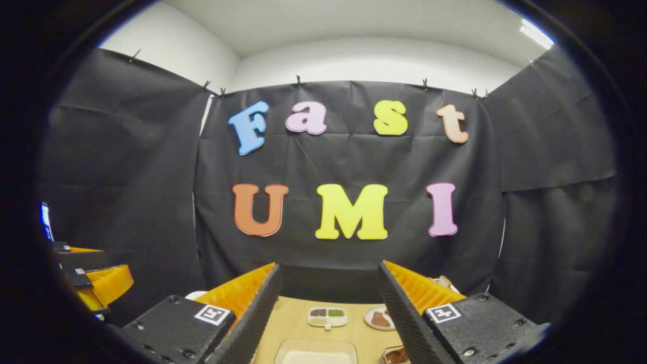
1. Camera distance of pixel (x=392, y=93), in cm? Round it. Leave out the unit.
111
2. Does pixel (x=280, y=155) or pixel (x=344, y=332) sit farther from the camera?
pixel (x=280, y=155)
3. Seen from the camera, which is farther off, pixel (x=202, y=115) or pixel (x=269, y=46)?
pixel (x=269, y=46)
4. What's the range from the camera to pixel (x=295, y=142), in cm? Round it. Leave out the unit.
107
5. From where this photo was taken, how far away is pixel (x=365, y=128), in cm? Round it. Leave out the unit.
107
